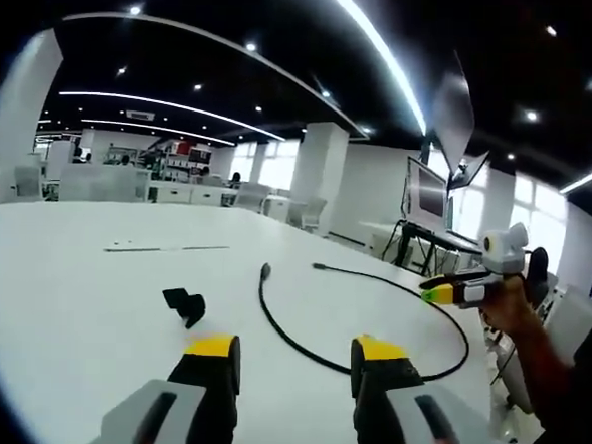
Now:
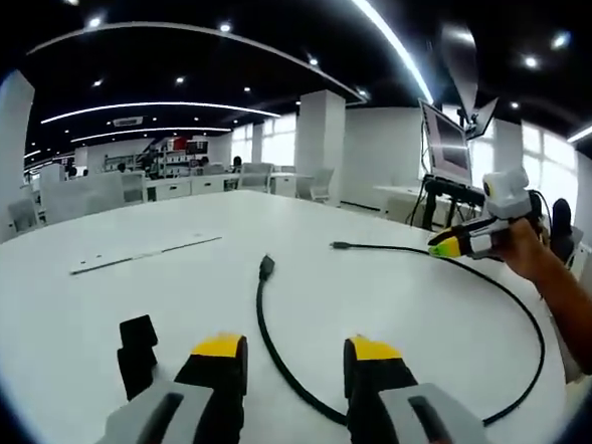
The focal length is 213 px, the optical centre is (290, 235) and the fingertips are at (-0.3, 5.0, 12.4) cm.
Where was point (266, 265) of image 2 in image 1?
[265, 270]
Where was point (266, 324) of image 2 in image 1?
[271, 314]
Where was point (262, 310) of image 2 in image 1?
[264, 301]
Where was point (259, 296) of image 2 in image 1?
[261, 290]
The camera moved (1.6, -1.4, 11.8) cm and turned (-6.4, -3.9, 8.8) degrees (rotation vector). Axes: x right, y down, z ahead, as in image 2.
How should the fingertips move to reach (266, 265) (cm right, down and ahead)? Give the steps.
Same point in image 1: (265, 270)
Lens distortion: too large to triangulate
Depth ≈ 26.4 cm
Right of the camera = (x - centre x) · depth / focal length = (266 - 290) · 26.4 / 213 = -3.0 cm
Down from the camera = (y - centre y) · depth / focal length = (265 - 235) · 26.4 / 213 = 3.7 cm
Offset = (right, down, depth) - fingertips = (-3.0, 3.7, 26.4) - (-0.3, 5.0, 12.4) = (-2.7, -1.3, 14.0) cm
Between the fingers? no
